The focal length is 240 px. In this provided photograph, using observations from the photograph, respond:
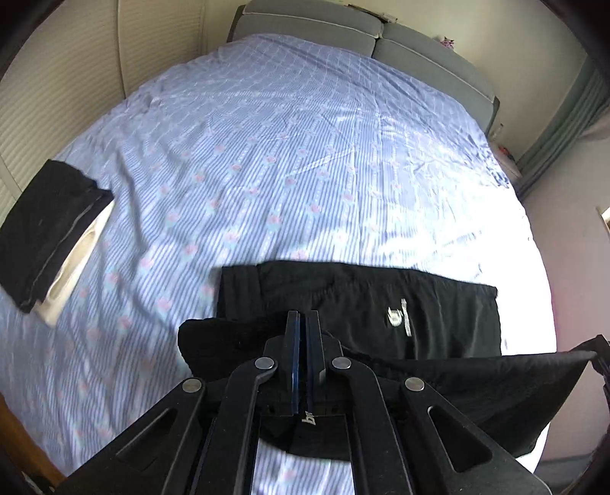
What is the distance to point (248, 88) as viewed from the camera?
1.865 ft

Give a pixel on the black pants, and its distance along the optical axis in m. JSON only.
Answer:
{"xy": [366, 305], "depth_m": 0.310}

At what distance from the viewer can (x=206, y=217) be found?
1.076 ft

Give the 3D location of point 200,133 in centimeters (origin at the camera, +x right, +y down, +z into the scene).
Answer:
(-22.0, -27.1, 41.9)

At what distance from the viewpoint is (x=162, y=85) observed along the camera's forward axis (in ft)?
1.803

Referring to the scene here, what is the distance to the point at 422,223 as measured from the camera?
419mm

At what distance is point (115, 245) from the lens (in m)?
0.282

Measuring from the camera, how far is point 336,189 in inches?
15.82

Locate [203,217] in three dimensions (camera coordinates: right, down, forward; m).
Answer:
(-0.148, -0.062, 0.327)

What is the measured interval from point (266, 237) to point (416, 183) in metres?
0.375

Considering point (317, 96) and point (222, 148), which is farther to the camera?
point (317, 96)

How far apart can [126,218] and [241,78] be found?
25.04 inches

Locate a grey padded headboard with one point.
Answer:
[381,42]

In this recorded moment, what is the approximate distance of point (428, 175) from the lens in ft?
1.685

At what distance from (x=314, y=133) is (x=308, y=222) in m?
0.263

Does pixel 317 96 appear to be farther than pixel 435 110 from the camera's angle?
No

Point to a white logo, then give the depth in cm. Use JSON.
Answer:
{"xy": [398, 316], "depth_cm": 30.8}

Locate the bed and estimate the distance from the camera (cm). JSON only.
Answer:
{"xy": [305, 160], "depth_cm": 42.4}

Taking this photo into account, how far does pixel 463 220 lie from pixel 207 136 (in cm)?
61.6

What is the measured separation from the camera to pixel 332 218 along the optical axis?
1.218 ft
